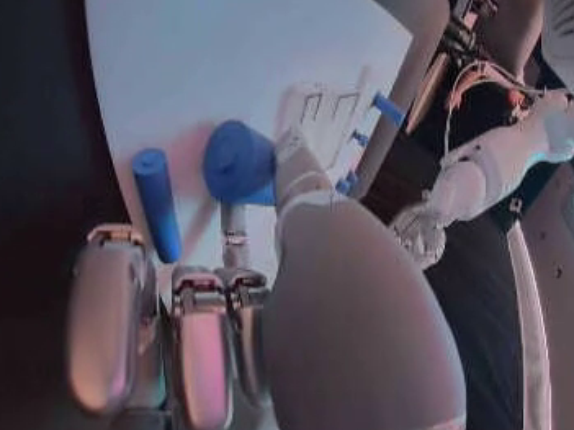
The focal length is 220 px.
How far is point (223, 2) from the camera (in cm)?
6.7
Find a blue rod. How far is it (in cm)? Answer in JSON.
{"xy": [156, 200], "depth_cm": 8.0}
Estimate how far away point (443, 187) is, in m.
0.326
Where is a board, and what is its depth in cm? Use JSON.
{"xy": [208, 17], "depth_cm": 6.7}
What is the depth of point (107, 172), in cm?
7.3
